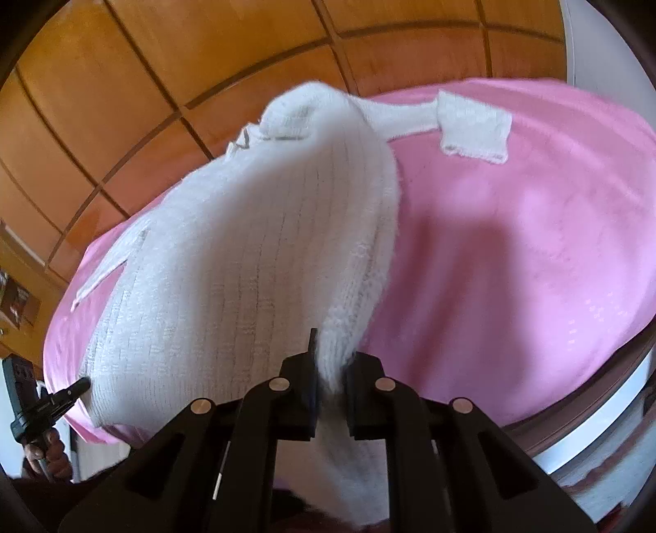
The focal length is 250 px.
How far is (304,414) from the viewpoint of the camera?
0.071m

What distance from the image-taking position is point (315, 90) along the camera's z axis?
31.0cm

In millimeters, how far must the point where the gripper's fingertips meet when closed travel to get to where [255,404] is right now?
65

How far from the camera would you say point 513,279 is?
14.8cm

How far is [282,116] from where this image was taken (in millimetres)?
336

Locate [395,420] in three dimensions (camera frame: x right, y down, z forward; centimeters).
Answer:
(2.0, 4.2, 6.3)

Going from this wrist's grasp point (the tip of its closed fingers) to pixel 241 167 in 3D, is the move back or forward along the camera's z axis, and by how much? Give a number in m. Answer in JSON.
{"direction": "forward", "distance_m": 0.235}

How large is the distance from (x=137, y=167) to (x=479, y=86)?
899 millimetres

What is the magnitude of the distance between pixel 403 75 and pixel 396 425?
0.666m

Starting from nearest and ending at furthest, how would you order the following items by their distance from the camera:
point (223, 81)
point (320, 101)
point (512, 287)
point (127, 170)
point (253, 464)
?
point (253, 464), point (512, 287), point (320, 101), point (223, 81), point (127, 170)

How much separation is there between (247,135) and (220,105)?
0.541 feet

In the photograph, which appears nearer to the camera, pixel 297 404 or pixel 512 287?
pixel 297 404

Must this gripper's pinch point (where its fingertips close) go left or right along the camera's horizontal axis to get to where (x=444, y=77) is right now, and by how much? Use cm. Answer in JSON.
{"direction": "right", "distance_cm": 29.3}

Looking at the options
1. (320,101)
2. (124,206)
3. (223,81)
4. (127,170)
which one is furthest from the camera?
(124,206)

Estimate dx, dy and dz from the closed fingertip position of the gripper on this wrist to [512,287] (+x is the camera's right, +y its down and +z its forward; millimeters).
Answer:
(131, -28, 17)

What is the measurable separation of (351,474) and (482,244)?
180 millimetres

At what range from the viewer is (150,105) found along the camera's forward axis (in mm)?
398

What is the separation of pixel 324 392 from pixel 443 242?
15.1 centimetres

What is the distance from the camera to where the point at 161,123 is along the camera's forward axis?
0.447m

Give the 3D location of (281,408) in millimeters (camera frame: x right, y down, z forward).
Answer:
(-15, 42, 73)

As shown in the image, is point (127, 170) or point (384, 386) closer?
point (384, 386)

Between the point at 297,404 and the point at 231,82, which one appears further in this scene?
the point at 231,82

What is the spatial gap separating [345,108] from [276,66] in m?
0.289

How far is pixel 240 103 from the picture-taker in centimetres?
46.8

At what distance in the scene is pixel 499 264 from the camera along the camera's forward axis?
15.8 cm

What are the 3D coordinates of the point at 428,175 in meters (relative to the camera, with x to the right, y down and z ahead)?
(0.103, -0.103, 0.231)

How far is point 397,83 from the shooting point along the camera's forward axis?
0.464 metres
